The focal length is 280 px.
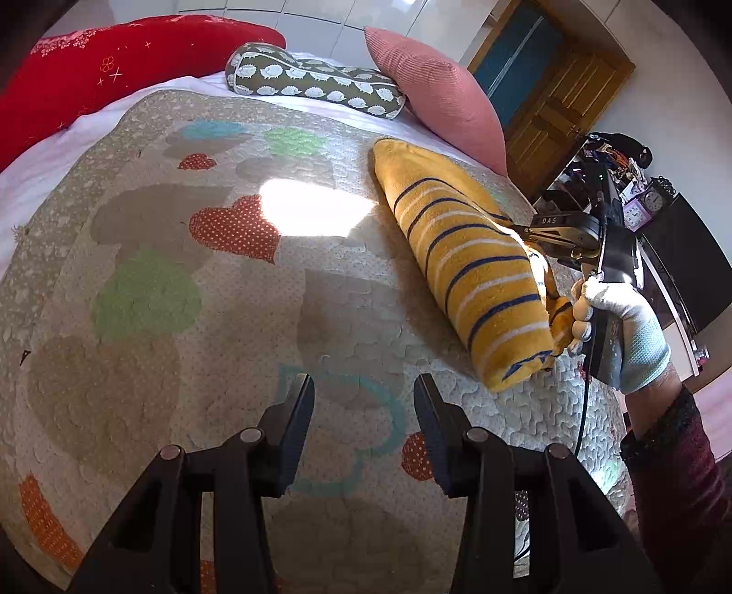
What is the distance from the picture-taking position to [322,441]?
0.159 meters

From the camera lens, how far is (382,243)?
28.0 centimetres

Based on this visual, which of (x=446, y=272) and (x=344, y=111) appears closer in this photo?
(x=446, y=272)

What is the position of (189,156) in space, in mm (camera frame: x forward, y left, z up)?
(256, 211, 183)

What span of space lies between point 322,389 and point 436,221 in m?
0.169

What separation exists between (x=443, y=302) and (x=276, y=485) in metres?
0.195

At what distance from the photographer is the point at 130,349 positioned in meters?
0.138

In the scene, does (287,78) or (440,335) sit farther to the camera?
(287,78)

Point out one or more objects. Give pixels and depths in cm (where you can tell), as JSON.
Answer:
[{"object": "pink pillow", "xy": [439, 92], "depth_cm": 40.2}, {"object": "wooden door", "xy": [558, 105], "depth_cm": 167.3}, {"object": "quilted bedspread", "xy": [183, 274], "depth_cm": 18.5}, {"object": "olive hedgehog-print bolster", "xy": [311, 78], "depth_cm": 42.6}, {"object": "red cushion", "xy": [92, 78]}]

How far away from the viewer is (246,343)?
0.177 m

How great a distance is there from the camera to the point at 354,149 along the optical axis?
37.8 centimetres

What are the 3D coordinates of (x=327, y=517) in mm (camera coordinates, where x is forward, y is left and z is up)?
(130, 21, -122)

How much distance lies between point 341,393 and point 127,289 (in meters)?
0.181

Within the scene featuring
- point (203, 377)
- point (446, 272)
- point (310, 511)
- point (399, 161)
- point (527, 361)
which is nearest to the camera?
point (310, 511)

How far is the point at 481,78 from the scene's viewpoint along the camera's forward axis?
2000mm

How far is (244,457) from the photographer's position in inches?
2.56

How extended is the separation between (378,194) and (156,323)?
28.1 cm

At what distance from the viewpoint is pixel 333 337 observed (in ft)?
0.671
